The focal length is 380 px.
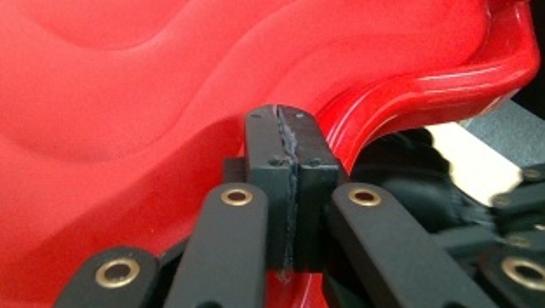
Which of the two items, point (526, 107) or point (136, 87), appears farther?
point (526, 107)

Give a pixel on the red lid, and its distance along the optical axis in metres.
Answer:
[86, 98], 0.120 metres

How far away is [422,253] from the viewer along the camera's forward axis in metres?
0.064

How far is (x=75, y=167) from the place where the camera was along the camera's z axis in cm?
10.5

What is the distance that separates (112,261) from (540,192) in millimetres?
203

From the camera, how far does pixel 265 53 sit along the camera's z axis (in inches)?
5.93

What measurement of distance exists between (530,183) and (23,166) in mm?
223

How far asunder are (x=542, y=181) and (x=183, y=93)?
0.596 feet

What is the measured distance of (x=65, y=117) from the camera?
117 millimetres

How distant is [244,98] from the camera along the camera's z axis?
14.0 cm

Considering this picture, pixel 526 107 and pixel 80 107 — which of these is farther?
pixel 526 107

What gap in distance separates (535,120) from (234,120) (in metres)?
1.714

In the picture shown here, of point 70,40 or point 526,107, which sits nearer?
point 70,40

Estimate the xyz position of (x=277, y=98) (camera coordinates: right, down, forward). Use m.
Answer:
(0.002, -0.022, 0.147)

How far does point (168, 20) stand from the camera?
4.94 inches

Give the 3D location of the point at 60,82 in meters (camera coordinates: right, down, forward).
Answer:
(-0.069, -0.023, 0.116)

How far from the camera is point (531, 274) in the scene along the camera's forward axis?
0.063 metres

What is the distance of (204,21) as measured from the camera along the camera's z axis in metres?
0.135
